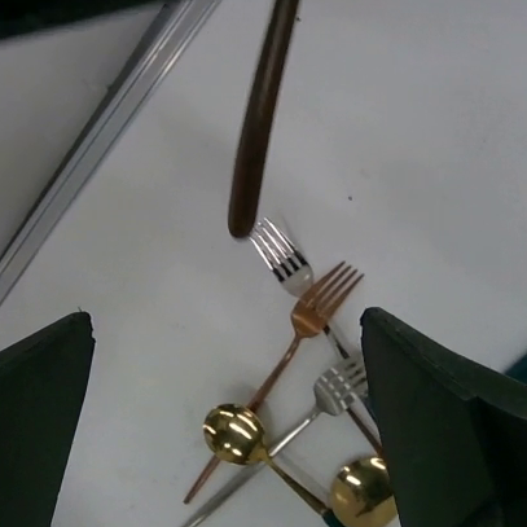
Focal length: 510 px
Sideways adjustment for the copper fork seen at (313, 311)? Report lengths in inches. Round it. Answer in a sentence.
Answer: The left/right displacement of the copper fork seen at (313, 311) relative to the tool tip is 2 inches right.
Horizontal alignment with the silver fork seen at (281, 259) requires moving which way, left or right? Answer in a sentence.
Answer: Relative to the gripper, the silver fork seen at (281, 259) is on the right.
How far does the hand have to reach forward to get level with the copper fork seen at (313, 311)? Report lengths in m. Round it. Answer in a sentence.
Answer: Along where the gripper points, the separation between its tips and the copper fork seen at (313, 311) is 0.12 metres.
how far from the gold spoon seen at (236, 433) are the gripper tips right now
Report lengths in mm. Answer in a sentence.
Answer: Measured at the fingertips, my distance to the gold spoon seen at (236, 433) is 223 millimetres.
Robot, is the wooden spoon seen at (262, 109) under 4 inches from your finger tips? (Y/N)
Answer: Y.
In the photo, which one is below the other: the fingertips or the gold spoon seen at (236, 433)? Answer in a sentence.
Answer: In the photo, the gold spoon seen at (236, 433) is below the fingertips.
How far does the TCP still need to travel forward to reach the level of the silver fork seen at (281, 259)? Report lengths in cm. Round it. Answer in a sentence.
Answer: The fingertips would draw even with the silver fork seen at (281, 259) after a forward move of 17 centimetres.
